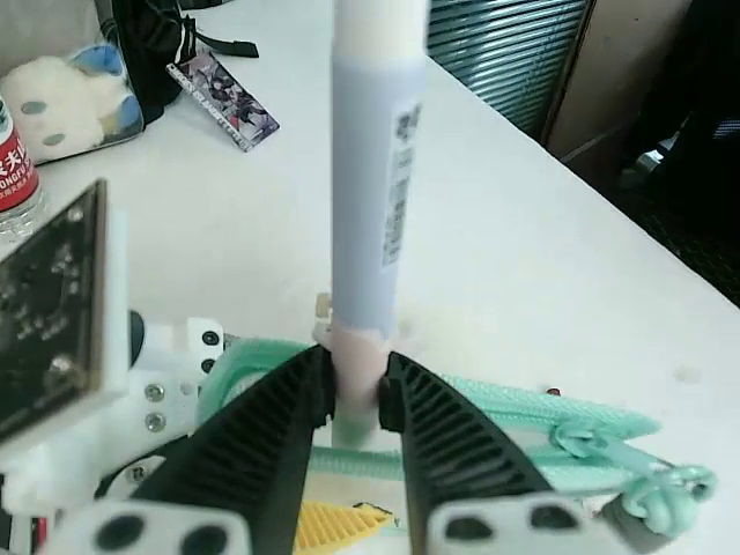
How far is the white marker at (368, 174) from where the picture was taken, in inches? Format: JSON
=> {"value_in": 3.8}
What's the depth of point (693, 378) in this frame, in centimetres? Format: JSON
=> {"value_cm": 40.8}
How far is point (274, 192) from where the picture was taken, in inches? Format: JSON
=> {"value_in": 18.1}
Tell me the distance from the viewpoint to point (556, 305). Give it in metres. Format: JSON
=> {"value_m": 0.431}
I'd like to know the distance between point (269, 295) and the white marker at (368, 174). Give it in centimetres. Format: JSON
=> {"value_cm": 31.0}
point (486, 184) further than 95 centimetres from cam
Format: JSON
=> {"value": false}
